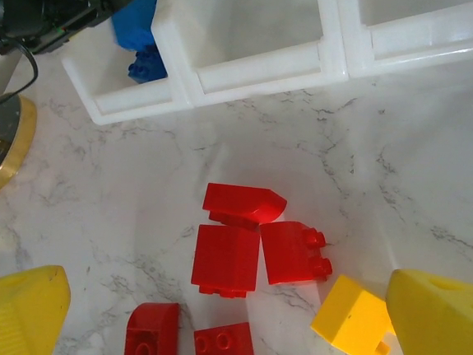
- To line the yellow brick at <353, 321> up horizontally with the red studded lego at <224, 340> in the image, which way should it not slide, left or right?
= right
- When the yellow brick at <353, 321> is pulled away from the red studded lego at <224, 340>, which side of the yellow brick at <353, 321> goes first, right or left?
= right
